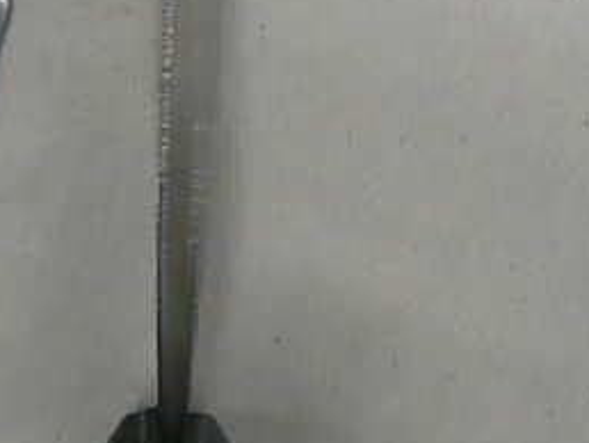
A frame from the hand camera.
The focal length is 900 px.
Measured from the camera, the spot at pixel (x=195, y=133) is 13.0 centimeters away.
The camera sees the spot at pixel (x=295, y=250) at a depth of 13.8 centimeters.
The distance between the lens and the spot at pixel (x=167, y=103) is 12.9 centimeters.
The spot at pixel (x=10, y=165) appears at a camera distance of 12.9 centimeters.
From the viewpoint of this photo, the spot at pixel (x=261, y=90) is 13.0 centimeters away.
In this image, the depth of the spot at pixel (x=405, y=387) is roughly 14.7 centimeters.
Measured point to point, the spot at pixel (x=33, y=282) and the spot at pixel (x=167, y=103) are 3.4 centimeters apart.
